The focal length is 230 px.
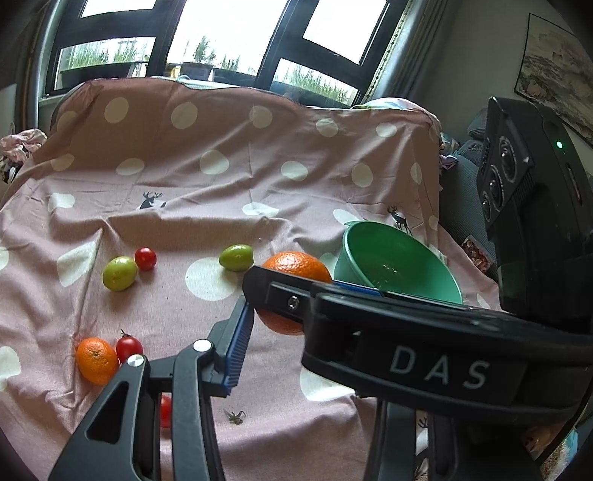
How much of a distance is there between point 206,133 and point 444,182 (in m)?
0.828

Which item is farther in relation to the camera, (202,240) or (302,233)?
(302,233)

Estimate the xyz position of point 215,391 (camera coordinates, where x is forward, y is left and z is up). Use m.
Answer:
(0.063, 0.027, -0.051)

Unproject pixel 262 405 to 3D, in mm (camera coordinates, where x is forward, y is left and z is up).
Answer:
(171, 31, -151)

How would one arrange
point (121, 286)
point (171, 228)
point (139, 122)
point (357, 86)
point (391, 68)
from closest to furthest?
point (121, 286) → point (171, 228) → point (139, 122) → point (391, 68) → point (357, 86)

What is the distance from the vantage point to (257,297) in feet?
0.336

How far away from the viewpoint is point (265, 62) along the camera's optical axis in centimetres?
93.7

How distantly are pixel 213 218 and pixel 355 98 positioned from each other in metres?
1.461

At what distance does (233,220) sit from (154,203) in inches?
6.13

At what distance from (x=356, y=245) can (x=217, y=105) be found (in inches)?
18.66

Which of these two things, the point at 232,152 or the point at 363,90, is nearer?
the point at 232,152

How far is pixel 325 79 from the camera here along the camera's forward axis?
119.2 centimetres

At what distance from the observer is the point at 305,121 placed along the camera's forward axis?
608mm

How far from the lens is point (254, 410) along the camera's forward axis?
0.543 feet

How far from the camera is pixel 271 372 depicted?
20.3cm

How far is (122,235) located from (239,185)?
258 millimetres

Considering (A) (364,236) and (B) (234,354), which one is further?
(A) (364,236)

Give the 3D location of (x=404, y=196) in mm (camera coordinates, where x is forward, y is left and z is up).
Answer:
(626, -320, 131)

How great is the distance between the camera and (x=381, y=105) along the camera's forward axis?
690 mm

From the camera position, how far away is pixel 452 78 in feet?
2.980

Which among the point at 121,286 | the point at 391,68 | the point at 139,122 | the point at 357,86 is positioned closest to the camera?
the point at 121,286

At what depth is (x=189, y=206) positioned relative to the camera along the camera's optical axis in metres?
0.340

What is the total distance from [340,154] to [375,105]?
0.314m
